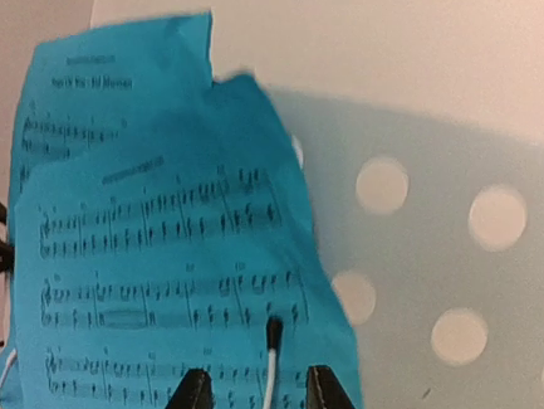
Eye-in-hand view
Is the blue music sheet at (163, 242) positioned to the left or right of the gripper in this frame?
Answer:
left
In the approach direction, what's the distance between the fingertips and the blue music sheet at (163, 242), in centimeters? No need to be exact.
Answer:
11
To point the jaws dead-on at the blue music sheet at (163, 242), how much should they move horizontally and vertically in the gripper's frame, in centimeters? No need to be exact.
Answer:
left 5, down 4
